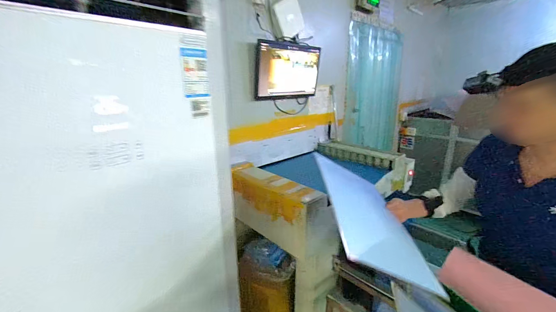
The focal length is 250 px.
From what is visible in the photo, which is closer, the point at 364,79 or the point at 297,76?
the point at 297,76

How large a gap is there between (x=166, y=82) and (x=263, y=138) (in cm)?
94.0

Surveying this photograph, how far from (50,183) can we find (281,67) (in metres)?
1.17

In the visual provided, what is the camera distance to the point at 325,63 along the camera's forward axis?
6.147ft

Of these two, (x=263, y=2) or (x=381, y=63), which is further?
(x=381, y=63)

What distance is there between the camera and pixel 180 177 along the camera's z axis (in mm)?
644

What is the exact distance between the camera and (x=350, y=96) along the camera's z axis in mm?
2026

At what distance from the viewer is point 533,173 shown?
70.3 cm

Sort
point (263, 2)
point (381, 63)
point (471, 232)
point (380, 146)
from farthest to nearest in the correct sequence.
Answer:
point (380, 146), point (381, 63), point (263, 2), point (471, 232)

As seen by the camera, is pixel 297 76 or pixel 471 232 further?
pixel 297 76

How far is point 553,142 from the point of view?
639 millimetres

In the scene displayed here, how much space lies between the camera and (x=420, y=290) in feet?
2.13

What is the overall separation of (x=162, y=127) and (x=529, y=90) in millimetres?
883

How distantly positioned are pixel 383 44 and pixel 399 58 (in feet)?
1.15

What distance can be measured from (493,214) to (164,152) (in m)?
1.06

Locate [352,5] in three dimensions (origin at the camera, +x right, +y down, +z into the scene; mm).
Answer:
(519, -1045, 1731)

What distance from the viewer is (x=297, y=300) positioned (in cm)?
126.9

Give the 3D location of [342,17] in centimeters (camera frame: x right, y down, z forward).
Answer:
(45.7, -97.5, 175.3)

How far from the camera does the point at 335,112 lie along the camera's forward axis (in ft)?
6.05

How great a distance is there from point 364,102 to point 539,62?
164.4 centimetres

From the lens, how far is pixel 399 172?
5.113 ft

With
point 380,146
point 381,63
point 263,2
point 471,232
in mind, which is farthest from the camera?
point 380,146

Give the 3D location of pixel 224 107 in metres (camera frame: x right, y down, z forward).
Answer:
(-0.145, -0.132, 0.675)
